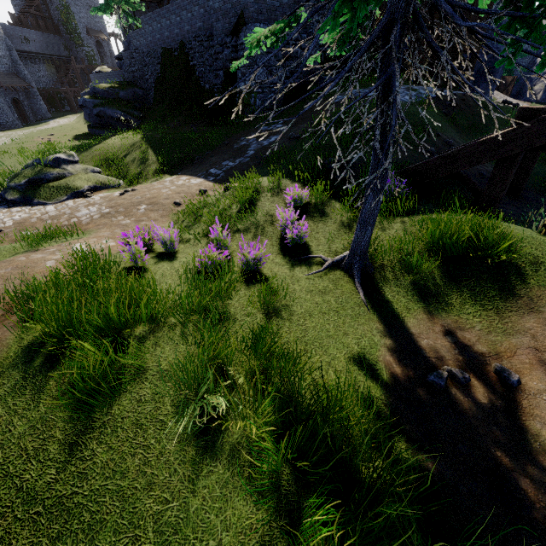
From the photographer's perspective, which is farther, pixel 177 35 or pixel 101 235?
pixel 177 35

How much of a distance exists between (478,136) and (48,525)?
16.5 meters

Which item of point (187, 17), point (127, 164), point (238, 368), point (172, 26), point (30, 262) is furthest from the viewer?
point (172, 26)

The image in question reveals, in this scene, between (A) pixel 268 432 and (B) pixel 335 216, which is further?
(B) pixel 335 216

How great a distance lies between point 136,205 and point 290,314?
774cm

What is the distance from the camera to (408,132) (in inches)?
381

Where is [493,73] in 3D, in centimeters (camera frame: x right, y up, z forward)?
(2266, 2047, 2805)

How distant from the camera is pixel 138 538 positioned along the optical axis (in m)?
2.02

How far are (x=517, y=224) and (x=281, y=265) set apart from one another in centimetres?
504

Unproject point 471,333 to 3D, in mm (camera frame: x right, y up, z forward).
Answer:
(2727, -839, 3754)

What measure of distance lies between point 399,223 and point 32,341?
639 centimetres

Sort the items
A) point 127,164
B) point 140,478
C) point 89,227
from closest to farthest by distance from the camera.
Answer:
1. point 140,478
2. point 89,227
3. point 127,164

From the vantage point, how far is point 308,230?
629 cm

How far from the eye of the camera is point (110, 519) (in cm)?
210

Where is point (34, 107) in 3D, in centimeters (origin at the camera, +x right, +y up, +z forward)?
(-3155, 2184, 3612)

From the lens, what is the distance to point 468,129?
11984mm

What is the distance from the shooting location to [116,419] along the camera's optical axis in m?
2.61

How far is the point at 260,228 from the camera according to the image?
6.59 meters

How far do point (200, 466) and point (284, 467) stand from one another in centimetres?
72

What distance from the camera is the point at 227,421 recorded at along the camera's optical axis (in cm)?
264

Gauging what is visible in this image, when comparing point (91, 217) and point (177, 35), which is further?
point (177, 35)

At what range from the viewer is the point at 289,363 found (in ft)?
10.7

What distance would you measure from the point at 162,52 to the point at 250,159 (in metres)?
17.4
